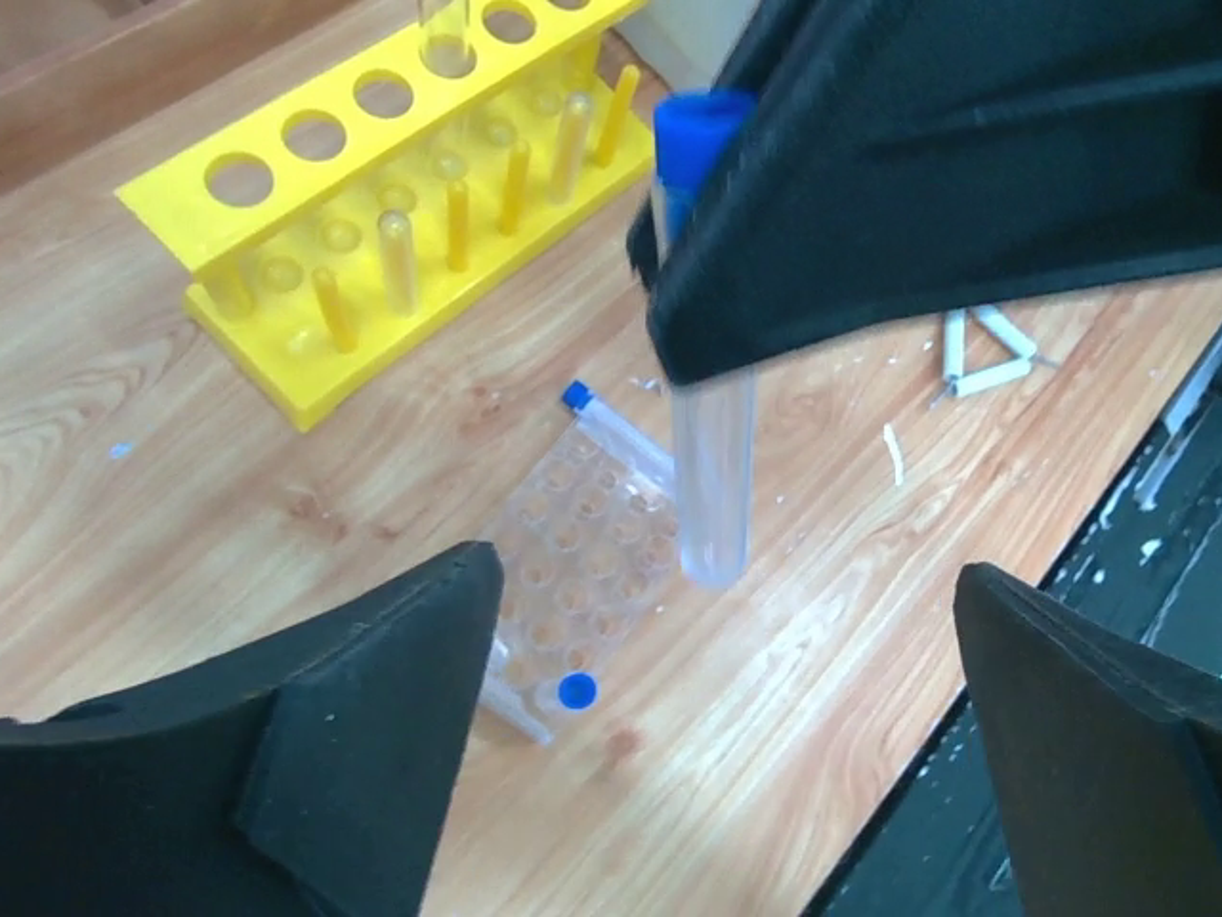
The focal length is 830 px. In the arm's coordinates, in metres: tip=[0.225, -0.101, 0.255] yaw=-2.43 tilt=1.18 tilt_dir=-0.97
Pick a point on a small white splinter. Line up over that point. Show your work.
Small white splinter: pixel (888, 438)
Spot straight below the gripper: (582, 654)
Gap right in the image ≈ 0.159 m
Gap up in the image ≈ 0.123 m
Image right, in the arm's axes = (cos(yaw), sin(yaw)) = (cos(-2.43), sin(-2.43)) = (-0.757, -0.653)
Image up, in the arm's axes = (-sin(yaw), cos(yaw)) = (0.653, -0.757)
Move = gap right × image right + gap up × image up = 0.159 × (-0.757, -0.653) + 0.123 × (0.653, -0.757) = (-0.040, -0.197) m
Target = tip + move = (0.225, -0.101) + (-0.040, -0.197) = (0.185, -0.298) m
Distance to move = √((-0.040)² + (-0.197)²) = 0.201 m
Lined up already (within 0.02 m)? 0.201 ≥ 0.02, so no
